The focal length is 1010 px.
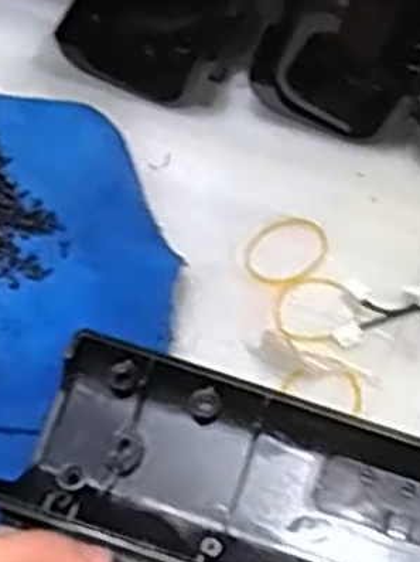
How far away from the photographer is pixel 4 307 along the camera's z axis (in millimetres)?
378

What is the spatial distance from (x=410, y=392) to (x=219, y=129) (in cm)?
13.7

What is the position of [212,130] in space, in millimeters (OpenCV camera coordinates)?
(2, -60, 421)

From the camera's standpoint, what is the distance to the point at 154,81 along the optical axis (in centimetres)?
42.6

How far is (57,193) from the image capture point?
0.397 m

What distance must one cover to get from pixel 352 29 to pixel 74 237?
0.145 m

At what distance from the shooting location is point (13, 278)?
38.4 cm

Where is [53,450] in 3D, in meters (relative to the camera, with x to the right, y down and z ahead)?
(-0.053, 0.058, 0.345)

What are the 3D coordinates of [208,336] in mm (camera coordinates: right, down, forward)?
(0, 20, 371)

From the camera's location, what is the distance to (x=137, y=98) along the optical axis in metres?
0.427

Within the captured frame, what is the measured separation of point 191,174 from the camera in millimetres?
408

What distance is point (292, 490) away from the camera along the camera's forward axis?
0.335 m

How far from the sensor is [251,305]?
37.7 centimetres

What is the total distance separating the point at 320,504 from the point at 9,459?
10.8cm

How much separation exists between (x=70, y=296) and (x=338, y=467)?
0.386 feet

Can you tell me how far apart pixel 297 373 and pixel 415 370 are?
0.141 feet

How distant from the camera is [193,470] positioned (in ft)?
1.115

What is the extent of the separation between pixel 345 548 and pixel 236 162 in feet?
0.537
